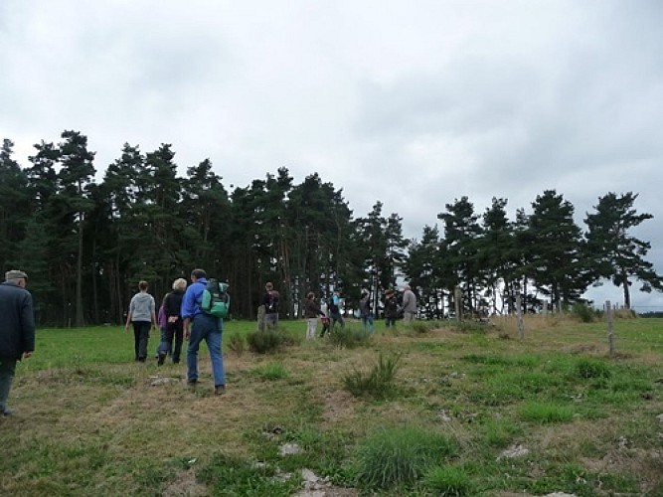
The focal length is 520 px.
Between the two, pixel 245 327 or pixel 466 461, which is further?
pixel 245 327

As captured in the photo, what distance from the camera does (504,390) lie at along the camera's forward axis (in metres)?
7.25

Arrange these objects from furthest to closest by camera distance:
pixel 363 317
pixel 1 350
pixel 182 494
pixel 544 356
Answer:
1. pixel 363 317
2. pixel 544 356
3. pixel 1 350
4. pixel 182 494

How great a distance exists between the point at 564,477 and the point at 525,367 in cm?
517

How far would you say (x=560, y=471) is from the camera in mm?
4336

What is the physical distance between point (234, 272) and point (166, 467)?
51.9 meters

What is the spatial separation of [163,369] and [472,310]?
536 inches

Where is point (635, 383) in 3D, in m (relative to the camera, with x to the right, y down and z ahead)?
(4.29, 1.90, 7.34)

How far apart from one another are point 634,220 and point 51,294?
59.2 meters

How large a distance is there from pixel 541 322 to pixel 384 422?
17.3 metres

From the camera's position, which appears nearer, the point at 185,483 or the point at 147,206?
the point at 185,483

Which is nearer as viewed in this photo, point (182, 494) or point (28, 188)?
point (182, 494)

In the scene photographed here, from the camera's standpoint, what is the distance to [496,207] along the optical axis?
61500 mm

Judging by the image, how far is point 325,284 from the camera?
198 feet

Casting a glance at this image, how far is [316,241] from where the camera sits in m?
56.4

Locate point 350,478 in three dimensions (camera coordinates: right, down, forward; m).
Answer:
(0.16, 1.98, 4.48)

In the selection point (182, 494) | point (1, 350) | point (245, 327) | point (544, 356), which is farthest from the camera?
point (245, 327)

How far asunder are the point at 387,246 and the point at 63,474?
6238 centimetres

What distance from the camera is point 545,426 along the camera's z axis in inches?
217

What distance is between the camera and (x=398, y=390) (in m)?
7.39

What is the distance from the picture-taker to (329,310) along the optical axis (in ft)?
55.4

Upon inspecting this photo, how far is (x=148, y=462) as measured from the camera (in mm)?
4867

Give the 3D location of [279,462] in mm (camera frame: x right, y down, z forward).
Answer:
(-486, 2013, 4887)
